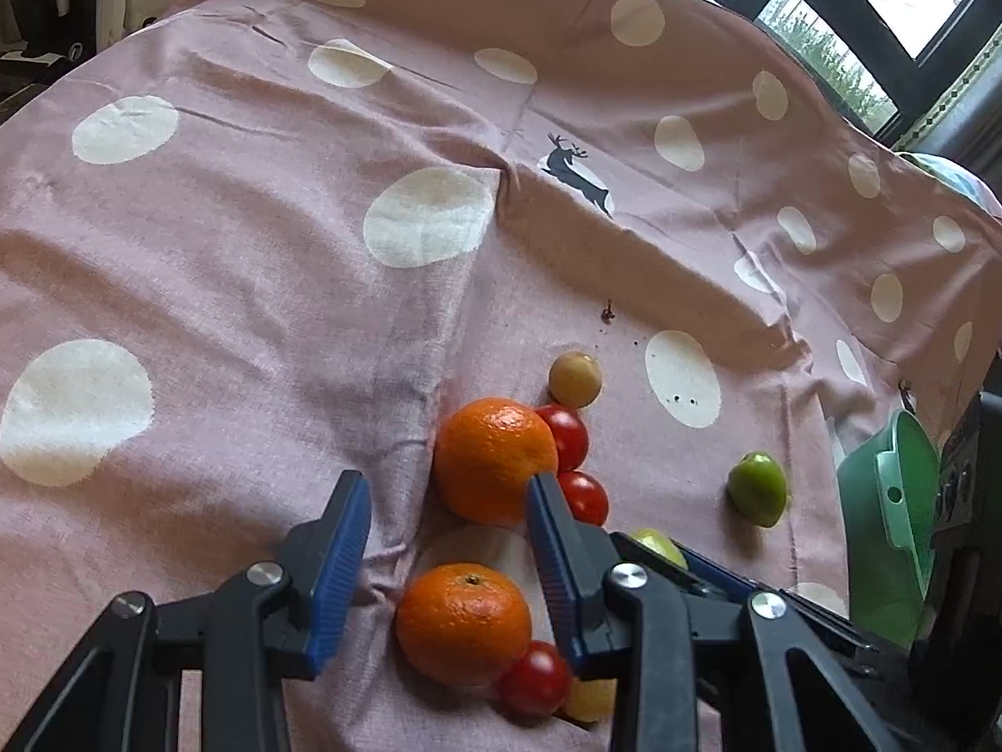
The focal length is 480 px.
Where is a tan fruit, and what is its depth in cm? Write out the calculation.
Pixel: (575, 379)
Edges: (548, 380), (602, 380)
Span in the image = 602 - 548 = 54 px
Physical span ≈ 2.6 cm
Distance from the camera = focal length × physical span / span in the image = 480 × 2.6 / 54 = 23.1 cm
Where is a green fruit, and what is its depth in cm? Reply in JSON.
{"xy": [757, 489], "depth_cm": 22.0}
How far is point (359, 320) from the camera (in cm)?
19.8
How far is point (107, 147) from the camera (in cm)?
19.5
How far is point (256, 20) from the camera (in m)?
0.306
